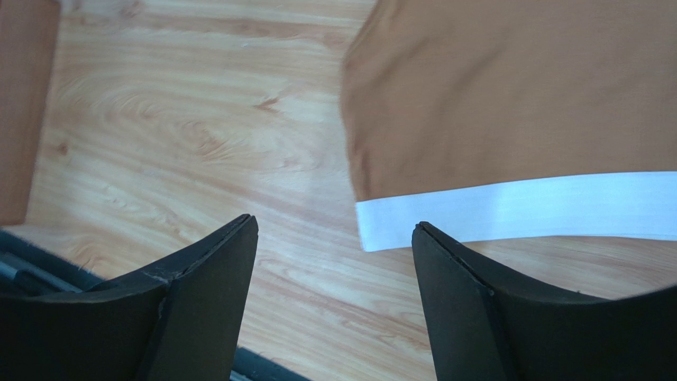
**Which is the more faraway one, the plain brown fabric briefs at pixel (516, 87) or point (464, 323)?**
The farther one is the plain brown fabric briefs at pixel (516, 87).

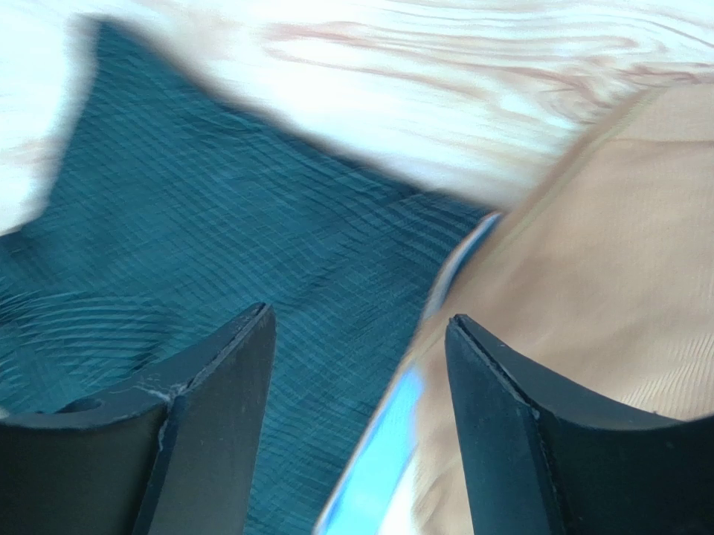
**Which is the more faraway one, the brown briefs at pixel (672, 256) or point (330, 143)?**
The farther one is point (330, 143).

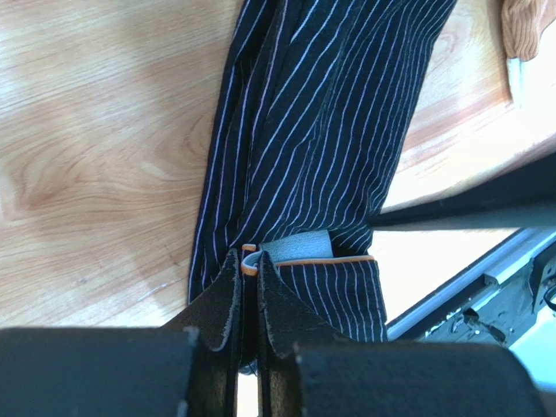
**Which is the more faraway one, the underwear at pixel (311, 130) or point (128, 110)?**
The farther one is the underwear at pixel (311, 130).

